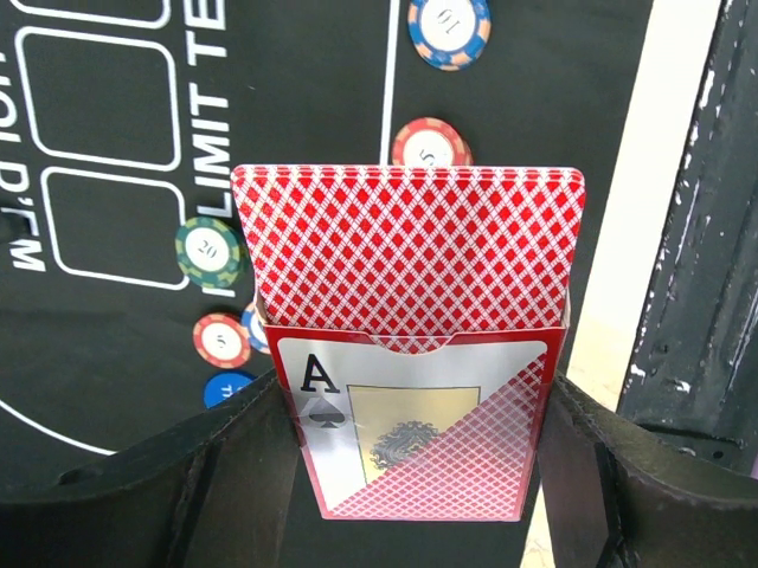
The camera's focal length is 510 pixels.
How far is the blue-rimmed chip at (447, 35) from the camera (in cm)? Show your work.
Real size ≈ 3.9 cm
Edges: (411, 35), (488, 35)
Size in pixels = 488 - 411 = 77 px
Distance = focal length × real size / size in pixels = 510 × 3.9 / 77 = 25.8 cm
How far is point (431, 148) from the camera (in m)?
0.275
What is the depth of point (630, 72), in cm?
26.4
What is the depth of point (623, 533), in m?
0.073
